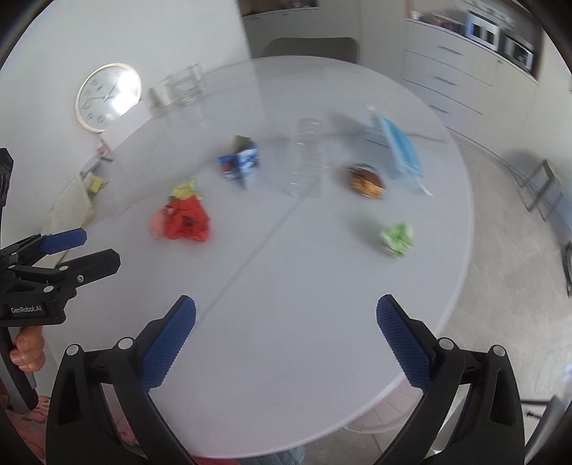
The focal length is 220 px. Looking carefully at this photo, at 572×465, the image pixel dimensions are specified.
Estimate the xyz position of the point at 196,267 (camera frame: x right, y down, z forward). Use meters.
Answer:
(-0.116, 0.042, 0.273)

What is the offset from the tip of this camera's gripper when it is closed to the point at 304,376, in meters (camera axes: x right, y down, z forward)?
(0.018, 0.106, 0.062)

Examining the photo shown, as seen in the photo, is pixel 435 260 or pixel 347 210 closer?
pixel 435 260

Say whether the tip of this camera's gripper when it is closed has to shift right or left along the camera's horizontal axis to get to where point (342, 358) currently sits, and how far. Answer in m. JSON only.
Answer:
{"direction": "right", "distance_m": 0.057}

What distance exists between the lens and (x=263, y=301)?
23.9 cm

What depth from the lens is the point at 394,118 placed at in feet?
1.249

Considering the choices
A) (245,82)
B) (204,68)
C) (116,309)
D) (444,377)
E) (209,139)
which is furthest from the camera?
(204,68)

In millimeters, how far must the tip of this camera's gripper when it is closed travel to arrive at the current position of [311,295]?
112

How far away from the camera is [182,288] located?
0.260 metres

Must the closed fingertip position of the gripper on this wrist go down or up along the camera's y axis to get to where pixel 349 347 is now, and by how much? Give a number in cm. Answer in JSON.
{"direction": "down", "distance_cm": 7.8}

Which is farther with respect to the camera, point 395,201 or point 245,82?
point 245,82

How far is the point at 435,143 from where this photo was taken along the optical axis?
1.081ft

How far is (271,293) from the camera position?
0.795 feet

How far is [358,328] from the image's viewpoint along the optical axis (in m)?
0.208

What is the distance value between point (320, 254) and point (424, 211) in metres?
0.163

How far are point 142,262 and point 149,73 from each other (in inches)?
31.27

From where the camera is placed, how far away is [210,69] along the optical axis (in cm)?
77.3

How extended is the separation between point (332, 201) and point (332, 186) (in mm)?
27

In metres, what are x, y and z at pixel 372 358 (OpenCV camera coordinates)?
(0.090, 0.125, 0.189)

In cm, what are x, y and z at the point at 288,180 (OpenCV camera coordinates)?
(0.5, -8.3, 32.3)

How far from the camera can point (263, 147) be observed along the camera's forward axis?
1.228 feet

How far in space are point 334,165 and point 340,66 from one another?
55.3 centimetres

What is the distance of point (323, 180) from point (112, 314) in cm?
39.0

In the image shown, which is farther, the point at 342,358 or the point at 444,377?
the point at 342,358

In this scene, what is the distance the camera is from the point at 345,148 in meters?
0.344

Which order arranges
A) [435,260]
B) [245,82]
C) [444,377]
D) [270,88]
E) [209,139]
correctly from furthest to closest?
[245,82] → [270,88] → [209,139] → [435,260] → [444,377]

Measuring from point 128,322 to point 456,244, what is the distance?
47.0 centimetres
